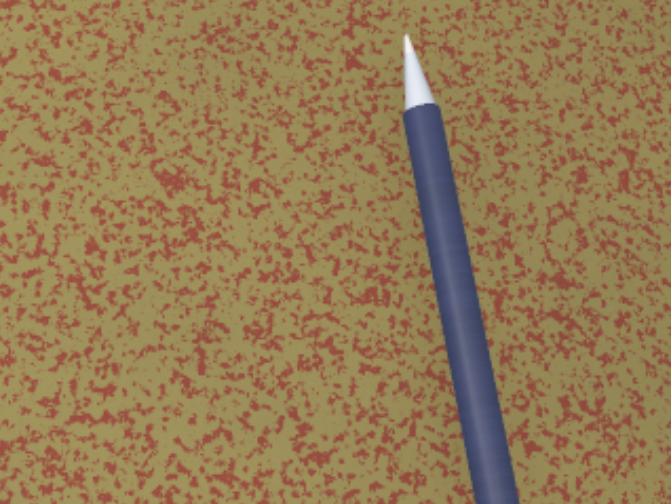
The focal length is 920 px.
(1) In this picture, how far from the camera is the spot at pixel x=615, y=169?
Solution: Around 22 centimeters
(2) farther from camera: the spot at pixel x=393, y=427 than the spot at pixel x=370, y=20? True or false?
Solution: False
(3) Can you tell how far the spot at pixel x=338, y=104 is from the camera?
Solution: Around 20 centimeters
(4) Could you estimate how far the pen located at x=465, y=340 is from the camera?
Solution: Around 18 centimeters
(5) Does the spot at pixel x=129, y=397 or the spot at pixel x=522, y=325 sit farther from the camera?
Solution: The spot at pixel x=522, y=325
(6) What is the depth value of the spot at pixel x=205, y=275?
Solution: Around 18 centimeters
